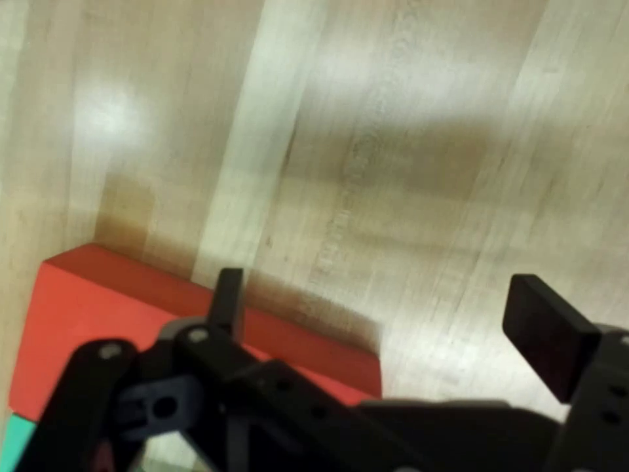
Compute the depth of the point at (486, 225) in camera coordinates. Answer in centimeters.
~20.3 centimeters
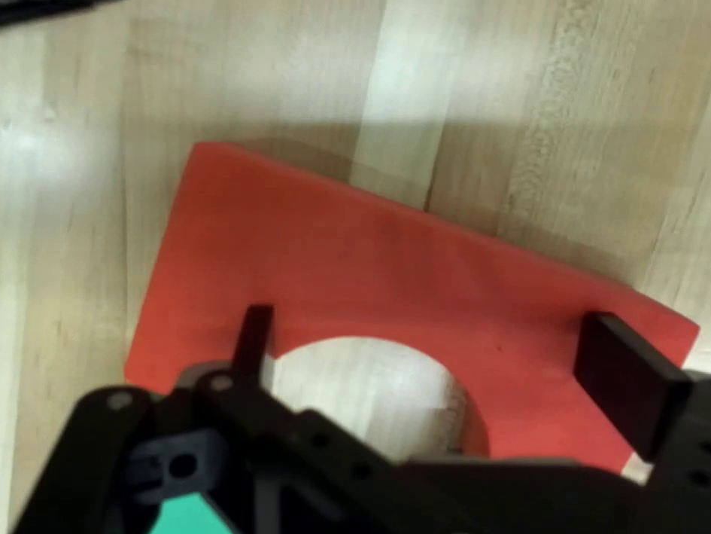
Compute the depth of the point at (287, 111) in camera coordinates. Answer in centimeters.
~18.1 centimeters
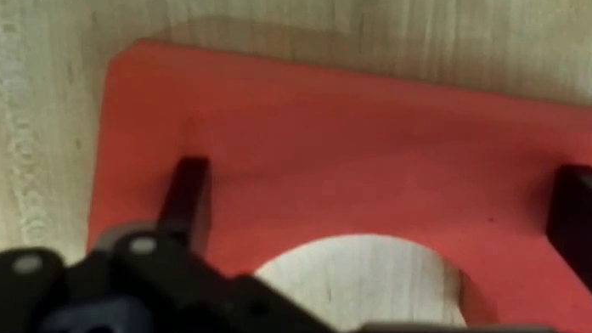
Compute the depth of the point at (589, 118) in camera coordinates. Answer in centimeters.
~17.1 centimeters
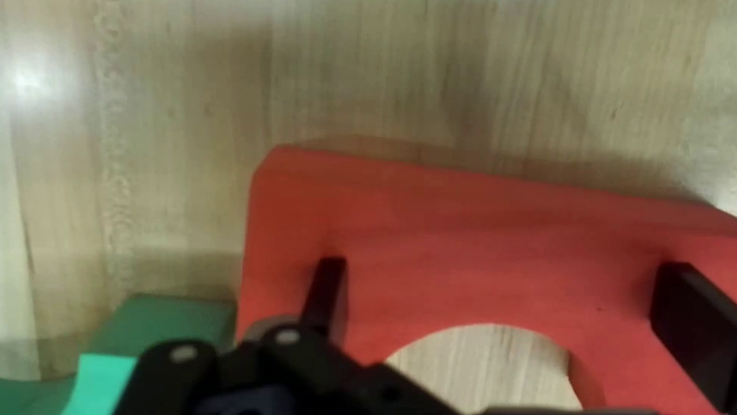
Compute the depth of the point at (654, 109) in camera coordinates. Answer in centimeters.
~17.3 centimeters
